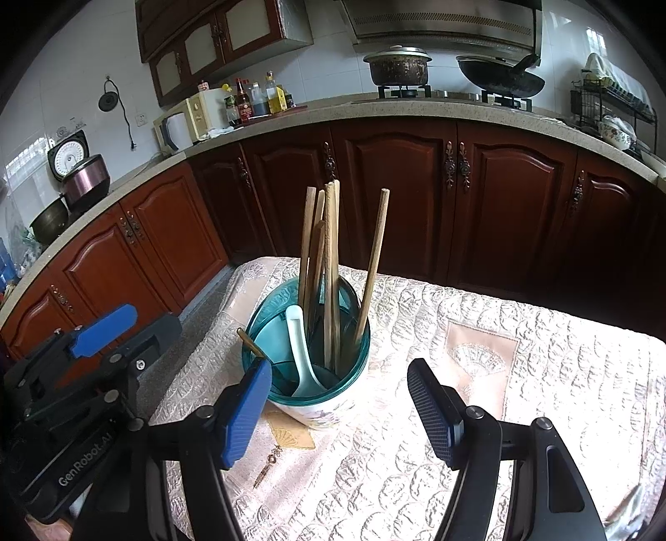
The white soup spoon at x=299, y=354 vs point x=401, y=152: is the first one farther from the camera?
No.
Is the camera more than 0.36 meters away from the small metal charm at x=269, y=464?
No.
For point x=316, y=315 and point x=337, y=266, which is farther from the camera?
Point x=316, y=315.
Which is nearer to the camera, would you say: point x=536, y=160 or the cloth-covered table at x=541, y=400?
The cloth-covered table at x=541, y=400.
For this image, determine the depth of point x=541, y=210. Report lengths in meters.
0.592 meters.
